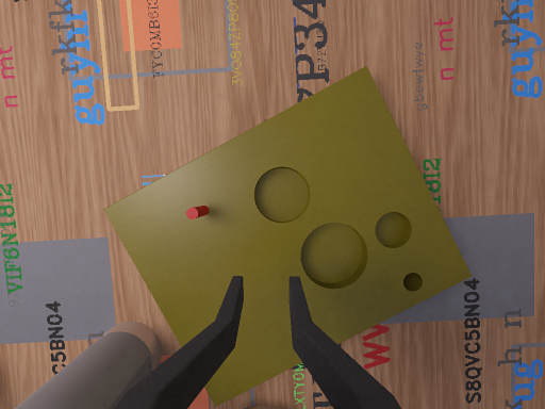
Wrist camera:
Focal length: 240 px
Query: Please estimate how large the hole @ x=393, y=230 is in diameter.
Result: ~27mm
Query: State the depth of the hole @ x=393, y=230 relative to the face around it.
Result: ~10mm
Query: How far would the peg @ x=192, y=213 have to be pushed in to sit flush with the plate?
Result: ~26mm
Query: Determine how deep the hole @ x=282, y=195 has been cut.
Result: ~9mm
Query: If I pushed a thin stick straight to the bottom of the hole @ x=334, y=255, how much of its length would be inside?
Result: ~11mm
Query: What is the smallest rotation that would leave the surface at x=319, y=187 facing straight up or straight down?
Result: ~0°
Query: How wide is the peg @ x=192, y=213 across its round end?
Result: ~7mm
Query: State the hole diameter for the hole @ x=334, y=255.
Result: ~50mm
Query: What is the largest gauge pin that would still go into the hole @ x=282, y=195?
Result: ~41mm
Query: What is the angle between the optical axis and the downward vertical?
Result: ~3°
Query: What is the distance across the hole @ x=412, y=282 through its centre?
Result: ~14mm
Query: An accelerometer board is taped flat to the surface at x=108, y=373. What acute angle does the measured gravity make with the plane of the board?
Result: ~0°
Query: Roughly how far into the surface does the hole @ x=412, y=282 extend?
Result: ~15mm
